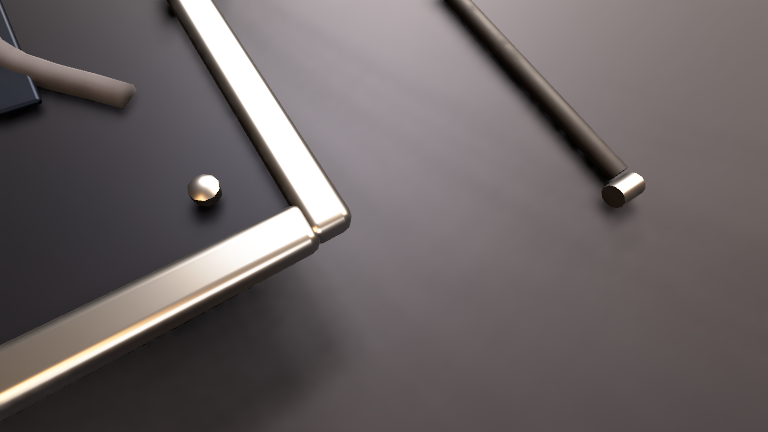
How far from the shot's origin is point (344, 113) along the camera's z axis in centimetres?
25.7

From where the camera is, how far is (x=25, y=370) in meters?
0.119

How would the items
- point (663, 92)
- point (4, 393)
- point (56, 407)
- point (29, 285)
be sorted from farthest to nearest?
point (663, 92), point (56, 407), point (29, 285), point (4, 393)

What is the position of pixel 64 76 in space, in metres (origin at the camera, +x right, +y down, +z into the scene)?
(-0.135, -0.059, 0.165)

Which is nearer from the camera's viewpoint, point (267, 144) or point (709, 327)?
point (267, 144)

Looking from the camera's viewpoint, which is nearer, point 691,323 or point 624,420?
point 624,420

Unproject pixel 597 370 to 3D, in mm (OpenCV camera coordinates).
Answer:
(114, 83, 209)

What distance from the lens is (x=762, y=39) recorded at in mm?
356

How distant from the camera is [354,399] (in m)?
0.187

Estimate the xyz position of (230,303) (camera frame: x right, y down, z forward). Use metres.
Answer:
(-0.078, 0.044, 0.198)

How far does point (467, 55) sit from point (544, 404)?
0.780 ft

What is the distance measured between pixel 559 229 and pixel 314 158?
0.161 m

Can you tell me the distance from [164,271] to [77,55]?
0.393 ft

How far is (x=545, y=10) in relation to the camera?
331 millimetres

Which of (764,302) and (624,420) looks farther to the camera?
(764,302)

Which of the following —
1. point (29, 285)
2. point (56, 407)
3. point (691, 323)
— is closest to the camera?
point (29, 285)

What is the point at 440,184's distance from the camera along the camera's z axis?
0.244 m

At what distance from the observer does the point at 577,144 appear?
265 mm

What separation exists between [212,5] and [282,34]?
0.090m

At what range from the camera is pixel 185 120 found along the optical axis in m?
0.173

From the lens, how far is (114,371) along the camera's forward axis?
0.179 metres

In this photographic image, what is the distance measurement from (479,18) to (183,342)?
288mm

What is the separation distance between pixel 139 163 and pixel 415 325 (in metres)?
0.148
